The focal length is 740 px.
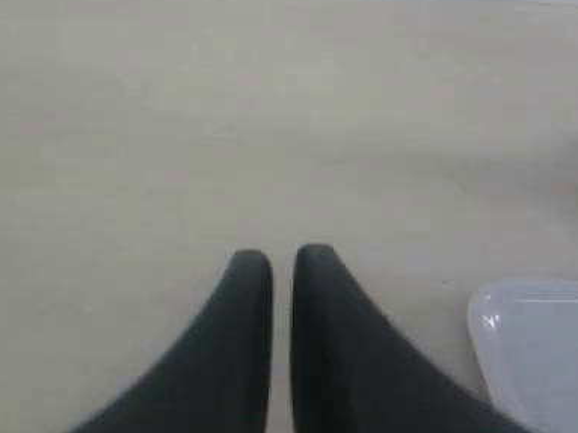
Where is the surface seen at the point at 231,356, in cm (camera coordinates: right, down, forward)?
(-0.6, 1.5, 8.4)

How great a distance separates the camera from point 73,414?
30.8 centimetres

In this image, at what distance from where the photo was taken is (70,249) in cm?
37.6

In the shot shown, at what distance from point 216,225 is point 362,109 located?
6.35 inches

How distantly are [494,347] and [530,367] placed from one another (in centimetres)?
1.7

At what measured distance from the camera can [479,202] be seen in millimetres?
443

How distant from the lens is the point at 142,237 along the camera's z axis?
1.273 feet

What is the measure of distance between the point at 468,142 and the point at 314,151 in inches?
4.20

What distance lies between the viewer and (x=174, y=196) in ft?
1.360

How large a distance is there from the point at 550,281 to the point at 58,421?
24.6 centimetres

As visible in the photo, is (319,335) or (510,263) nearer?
(319,335)

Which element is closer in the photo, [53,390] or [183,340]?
[183,340]

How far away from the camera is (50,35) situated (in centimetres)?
53.9

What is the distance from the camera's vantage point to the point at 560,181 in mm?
468

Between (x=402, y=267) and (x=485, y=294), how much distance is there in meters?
0.044

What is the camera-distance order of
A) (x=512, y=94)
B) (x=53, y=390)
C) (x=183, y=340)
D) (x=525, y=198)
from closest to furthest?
(x=183, y=340), (x=53, y=390), (x=525, y=198), (x=512, y=94)

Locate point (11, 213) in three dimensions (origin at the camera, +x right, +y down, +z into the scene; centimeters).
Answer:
(-14.5, -0.2, 39.1)

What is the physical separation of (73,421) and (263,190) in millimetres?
171

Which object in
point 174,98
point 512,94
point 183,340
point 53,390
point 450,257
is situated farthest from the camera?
point 512,94

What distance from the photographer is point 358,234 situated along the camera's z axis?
0.408 meters

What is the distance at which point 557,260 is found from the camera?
41.2 centimetres

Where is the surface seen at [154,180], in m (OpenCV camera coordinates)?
(-0.077, -0.021, 0.424)

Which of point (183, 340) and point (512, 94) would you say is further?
point (512, 94)
